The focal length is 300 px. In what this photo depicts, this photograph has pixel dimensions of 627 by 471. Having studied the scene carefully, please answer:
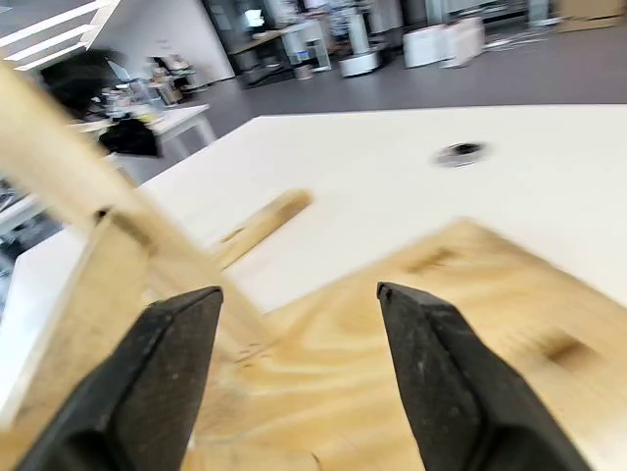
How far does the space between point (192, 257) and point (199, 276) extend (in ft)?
0.041

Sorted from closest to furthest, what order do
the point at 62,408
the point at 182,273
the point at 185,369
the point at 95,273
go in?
the point at 62,408 < the point at 185,369 < the point at 95,273 < the point at 182,273

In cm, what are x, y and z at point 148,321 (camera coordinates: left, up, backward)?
(3.7, -1.4, -6.9)

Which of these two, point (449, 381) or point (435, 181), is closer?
point (449, 381)

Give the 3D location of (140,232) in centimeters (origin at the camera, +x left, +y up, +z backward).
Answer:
(9.7, 1.6, -17.2)

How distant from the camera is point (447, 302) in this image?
0.075 meters

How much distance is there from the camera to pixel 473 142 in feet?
1.134

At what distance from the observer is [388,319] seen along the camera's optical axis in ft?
0.314

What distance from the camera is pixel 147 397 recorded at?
59 mm

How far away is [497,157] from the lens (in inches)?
12.26

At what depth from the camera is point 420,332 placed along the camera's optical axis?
7.1 centimetres

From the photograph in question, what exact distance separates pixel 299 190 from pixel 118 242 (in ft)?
0.846

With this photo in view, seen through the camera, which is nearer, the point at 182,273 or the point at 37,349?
the point at 37,349

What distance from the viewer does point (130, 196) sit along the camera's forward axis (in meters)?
0.164

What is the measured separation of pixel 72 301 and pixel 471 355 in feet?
0.450

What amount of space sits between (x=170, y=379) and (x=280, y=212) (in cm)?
30.8

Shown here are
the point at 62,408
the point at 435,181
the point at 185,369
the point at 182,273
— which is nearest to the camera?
the point at 62,408

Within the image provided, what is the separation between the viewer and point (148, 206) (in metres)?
0.170

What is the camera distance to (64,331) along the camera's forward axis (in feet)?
0.351

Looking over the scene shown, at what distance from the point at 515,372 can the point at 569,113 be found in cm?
40.1

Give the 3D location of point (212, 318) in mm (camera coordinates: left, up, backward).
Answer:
(31, -19, -94)

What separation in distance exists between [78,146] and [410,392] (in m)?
0.182
